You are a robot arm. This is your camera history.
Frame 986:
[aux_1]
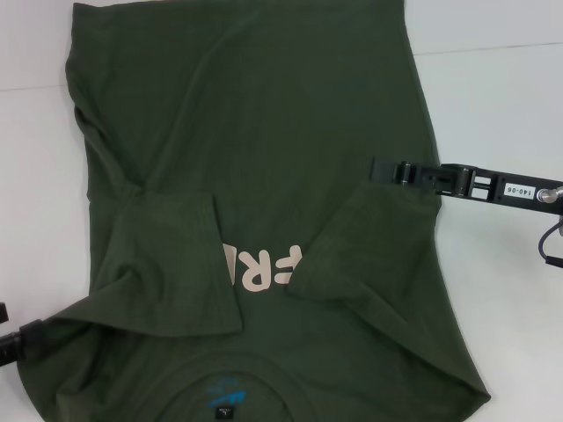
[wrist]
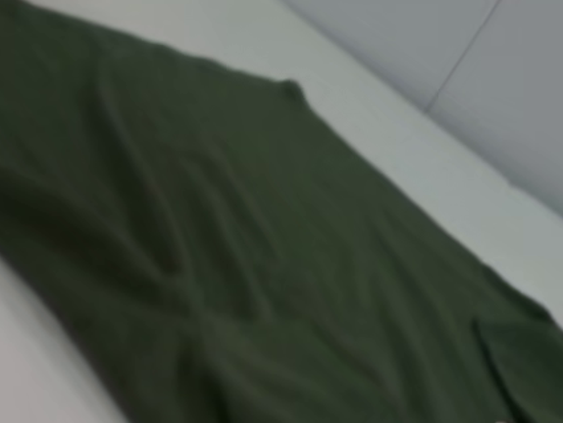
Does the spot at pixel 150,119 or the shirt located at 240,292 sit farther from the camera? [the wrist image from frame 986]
The spot at pixel 150,119

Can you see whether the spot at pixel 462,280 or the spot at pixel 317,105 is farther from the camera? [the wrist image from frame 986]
The spot at pixel 317,105

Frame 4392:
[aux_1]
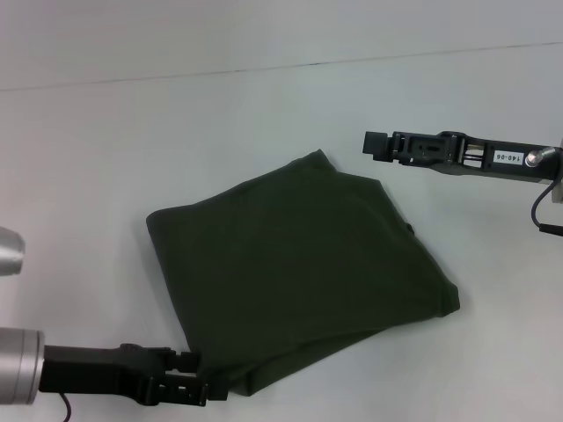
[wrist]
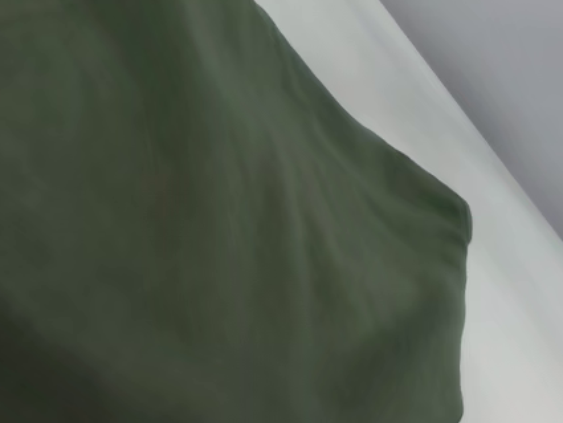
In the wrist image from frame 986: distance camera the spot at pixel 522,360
Roughly 54.9 cm

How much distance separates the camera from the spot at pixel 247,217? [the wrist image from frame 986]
Roughly 52.0 cm

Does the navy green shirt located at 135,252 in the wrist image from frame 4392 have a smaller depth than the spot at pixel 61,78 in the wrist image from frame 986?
Yes

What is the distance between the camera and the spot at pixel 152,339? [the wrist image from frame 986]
Roughly 33.2 cm

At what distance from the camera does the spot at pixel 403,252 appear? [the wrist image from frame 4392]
Roughly 32.0 cm

